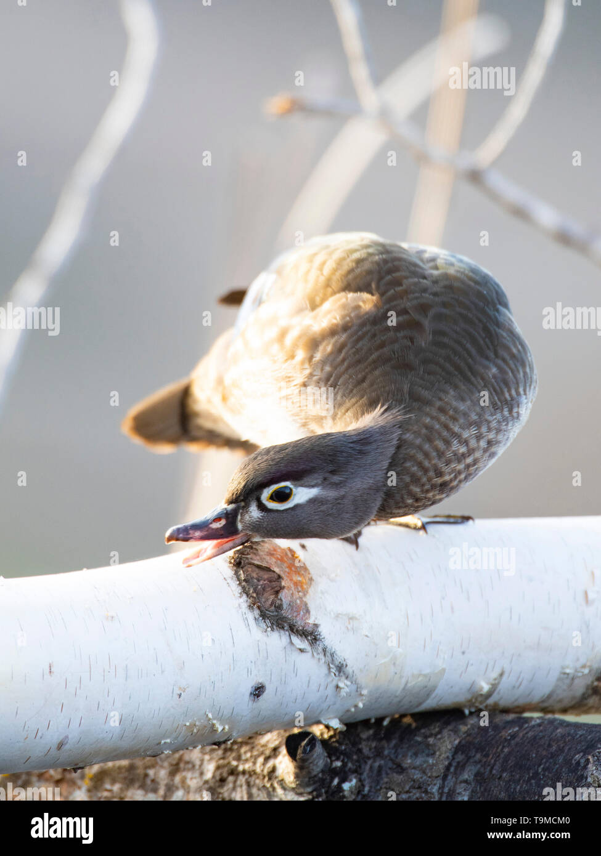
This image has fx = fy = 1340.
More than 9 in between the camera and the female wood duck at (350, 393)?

yes

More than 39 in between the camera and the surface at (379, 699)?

no

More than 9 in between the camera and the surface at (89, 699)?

yes

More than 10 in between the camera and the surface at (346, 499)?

yes

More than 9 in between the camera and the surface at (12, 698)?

yes

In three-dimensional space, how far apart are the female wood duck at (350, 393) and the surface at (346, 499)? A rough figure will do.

6 cm

